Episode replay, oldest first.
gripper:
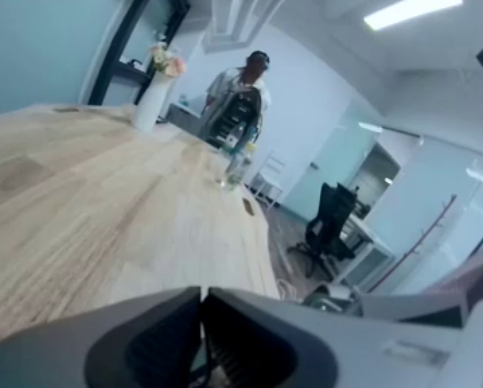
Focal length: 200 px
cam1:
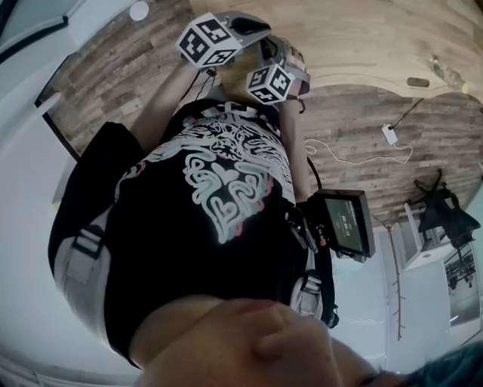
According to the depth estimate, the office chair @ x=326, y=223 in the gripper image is two hundred twenty-two centimetres from the camera.
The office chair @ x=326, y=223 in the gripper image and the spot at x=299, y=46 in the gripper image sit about two hundred eighty-one centimetres from each other.
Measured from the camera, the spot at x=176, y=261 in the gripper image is twenty-eight centimetres away.
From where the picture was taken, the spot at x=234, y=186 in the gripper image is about seventy-three centimetres away.
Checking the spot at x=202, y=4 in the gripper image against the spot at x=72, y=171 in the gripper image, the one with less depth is the spot at x=72, y=171 in the gripper image.
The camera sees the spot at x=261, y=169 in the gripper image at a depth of three hundred sixty-one centimetres.
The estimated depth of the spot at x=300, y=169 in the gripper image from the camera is three hundred seventy-two centimetres.
